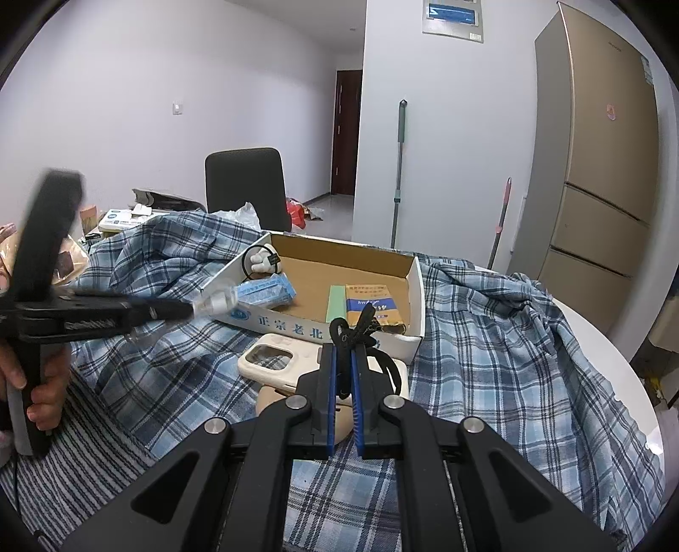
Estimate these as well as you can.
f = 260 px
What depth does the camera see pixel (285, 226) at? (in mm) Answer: 1293
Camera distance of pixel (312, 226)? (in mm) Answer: 2852
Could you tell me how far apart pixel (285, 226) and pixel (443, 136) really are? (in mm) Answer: 946
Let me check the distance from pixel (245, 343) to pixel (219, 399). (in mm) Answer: 76
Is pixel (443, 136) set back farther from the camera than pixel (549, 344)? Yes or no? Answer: yes
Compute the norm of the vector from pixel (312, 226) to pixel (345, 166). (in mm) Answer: 1680
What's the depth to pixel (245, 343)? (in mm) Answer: 261
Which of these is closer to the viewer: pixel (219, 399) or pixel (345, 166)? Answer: pixel (219, 399)
